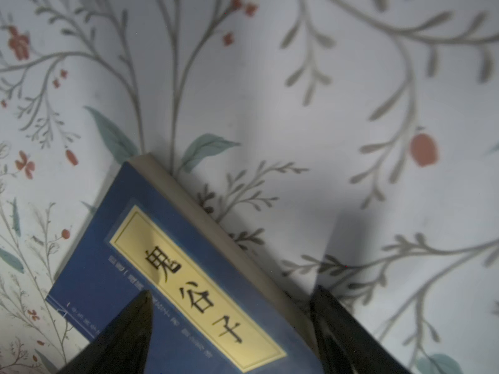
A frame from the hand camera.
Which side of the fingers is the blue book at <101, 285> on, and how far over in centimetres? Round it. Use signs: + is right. -7
